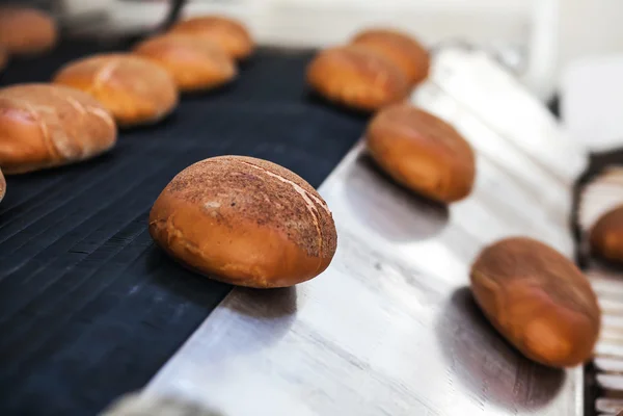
How long would the baked bun at <245, 223> be if I held it up to a ruler?
Somewhere around 130 mm.
Can I get the width of the baked bun at <245, 223>?
Roughly 88 mm.
Depth to the baked bun at <245, 223>, please.
The camera is 633 mm from the baked bun at <245, 223>.
